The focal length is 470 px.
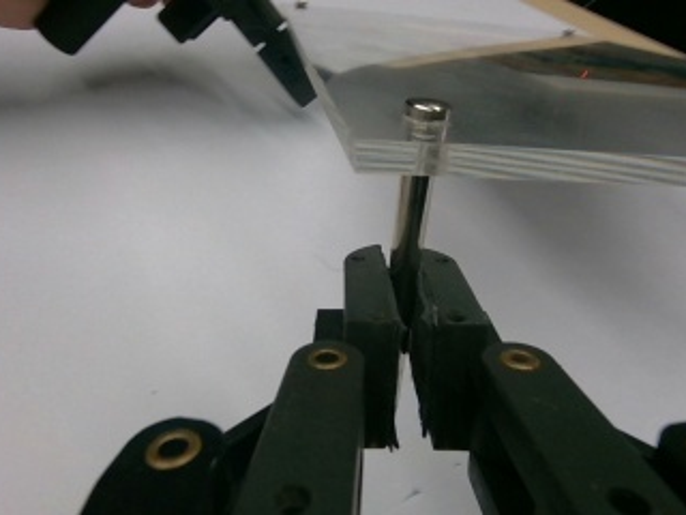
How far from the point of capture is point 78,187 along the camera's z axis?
0.780 ft

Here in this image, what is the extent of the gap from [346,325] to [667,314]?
196 millimetres

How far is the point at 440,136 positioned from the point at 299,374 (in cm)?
4.8

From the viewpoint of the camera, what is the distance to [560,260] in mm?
225

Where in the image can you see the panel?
(599, 134)

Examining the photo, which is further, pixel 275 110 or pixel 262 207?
pixel 275 110

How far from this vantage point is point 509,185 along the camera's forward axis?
260 millimetres

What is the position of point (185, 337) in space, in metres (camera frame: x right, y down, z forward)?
(-0.062, 0.032, 0.186)

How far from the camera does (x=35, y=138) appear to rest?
0.262 meters

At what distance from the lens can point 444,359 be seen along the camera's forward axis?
0.077 meters

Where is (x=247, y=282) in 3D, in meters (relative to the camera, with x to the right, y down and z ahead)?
(-0.042, 0.011, 0.206)

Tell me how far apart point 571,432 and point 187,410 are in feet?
0.467

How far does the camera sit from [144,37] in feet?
1.140

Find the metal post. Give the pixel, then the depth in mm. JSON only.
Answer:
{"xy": [410, 211], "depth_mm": 91}

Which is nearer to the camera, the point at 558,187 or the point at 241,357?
the point at 241,357

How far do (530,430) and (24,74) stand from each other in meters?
0.365

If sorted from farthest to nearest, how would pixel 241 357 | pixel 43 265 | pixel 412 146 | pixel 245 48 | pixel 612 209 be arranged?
pixel 245 48 > pixel 612 209 > pixel 43 265 > pixel 241 357 > pixel 412 146

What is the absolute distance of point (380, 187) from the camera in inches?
9.95

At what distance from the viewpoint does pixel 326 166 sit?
0.860 feet
